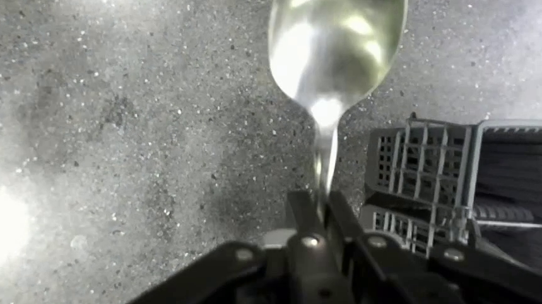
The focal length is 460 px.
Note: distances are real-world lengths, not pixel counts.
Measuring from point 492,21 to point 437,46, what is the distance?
57mm

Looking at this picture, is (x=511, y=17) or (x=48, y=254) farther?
(x=511, y=17)

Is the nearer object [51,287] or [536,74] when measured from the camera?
[51,287]

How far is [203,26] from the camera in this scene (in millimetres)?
335

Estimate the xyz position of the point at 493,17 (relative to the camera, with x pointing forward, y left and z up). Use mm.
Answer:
(414, -185, 112)

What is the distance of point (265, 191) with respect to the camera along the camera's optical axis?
1.169ft

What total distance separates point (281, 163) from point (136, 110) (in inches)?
4.55

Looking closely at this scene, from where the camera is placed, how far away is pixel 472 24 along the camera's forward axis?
0.408 metres

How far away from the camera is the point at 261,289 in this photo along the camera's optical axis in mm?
119

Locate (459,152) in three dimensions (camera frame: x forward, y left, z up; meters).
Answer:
(0.282, -0.109, 0.000)

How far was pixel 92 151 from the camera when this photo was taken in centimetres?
31.4

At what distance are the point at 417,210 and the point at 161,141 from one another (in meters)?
0.180

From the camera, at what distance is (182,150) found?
0.334 m

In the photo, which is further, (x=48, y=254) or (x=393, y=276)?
(x=48, y=254)

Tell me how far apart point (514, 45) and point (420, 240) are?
0.723 ft

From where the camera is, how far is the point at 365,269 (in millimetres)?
122

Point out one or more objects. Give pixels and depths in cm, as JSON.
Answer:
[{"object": "spoon", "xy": [338, 21], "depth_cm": 17.4}]

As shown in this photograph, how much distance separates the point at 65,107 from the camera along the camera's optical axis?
0.307 meters
